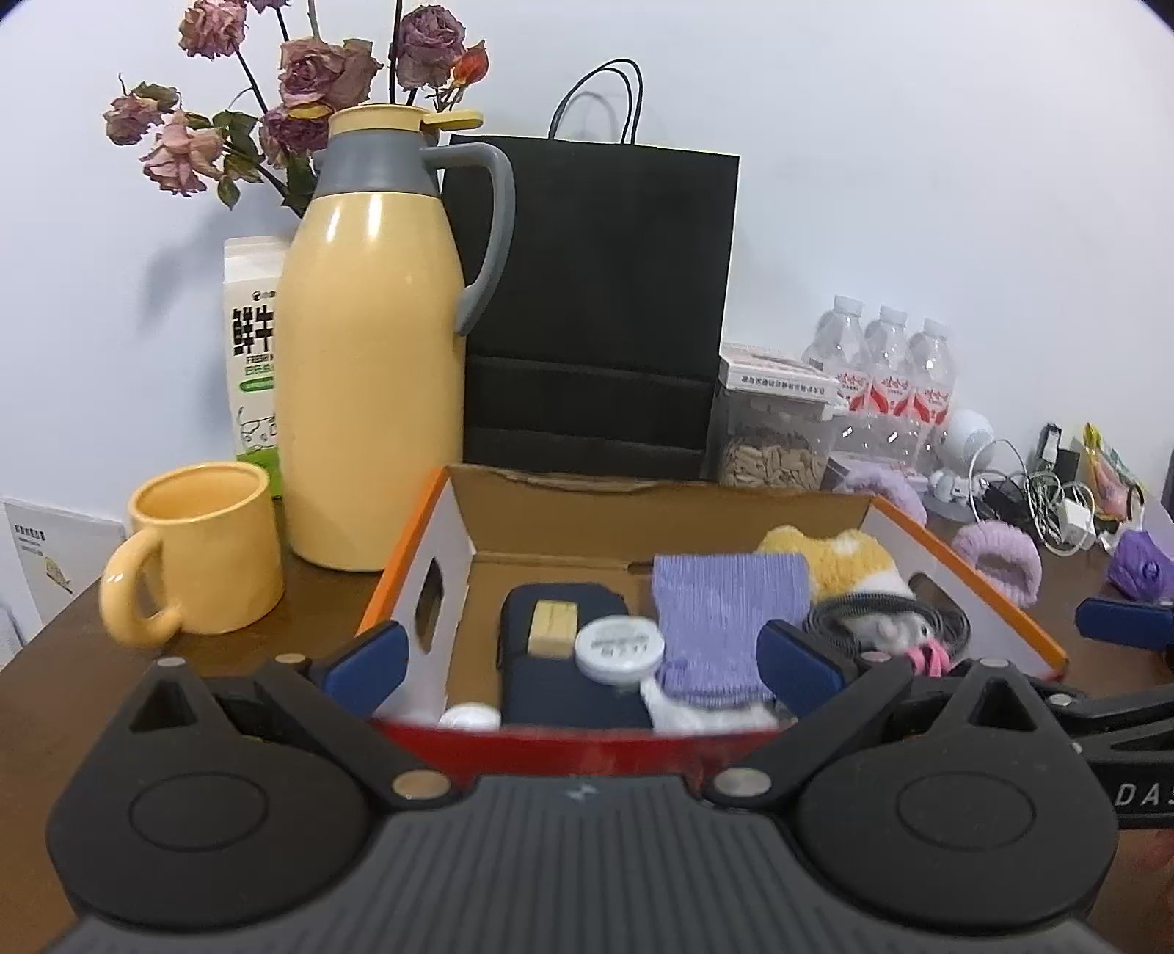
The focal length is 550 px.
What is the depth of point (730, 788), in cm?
5.9
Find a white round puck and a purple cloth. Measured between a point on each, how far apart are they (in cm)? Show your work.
White round puck: pixel (617, 650), depth ≈ 23.7 cm
Purple cloth: pixel (715, 604), depth ≈ 31.0 cm
Gap across the image ≈ 6.2 cm
Depth gap = 31.0 − 23.7 = 7.3 cm
Distance = √(gap across the image² + depth gap²) = √(6.2² + 7.3²) = 9.6 cm
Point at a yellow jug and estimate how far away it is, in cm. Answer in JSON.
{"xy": [376, 310], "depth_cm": 29.7}
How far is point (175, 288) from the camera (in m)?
0.52
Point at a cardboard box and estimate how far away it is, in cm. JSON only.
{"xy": [486, 531], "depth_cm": 37.3}
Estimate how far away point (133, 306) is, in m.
0.52
